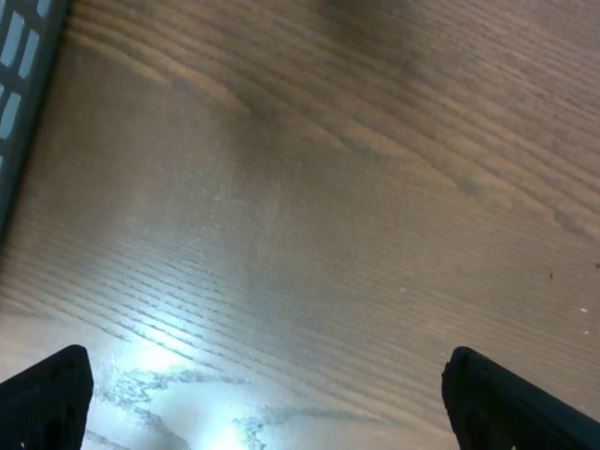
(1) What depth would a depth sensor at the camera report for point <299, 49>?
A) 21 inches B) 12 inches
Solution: B
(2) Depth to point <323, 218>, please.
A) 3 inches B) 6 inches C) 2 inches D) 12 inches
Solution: D
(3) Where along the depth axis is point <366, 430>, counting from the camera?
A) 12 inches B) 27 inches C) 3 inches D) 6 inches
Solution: A
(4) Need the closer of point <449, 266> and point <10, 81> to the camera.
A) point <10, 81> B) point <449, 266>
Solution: A
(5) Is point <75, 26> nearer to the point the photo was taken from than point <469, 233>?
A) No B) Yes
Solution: B
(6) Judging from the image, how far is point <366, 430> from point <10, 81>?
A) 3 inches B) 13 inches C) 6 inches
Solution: B
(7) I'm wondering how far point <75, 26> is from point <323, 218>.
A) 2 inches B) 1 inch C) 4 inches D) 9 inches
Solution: D
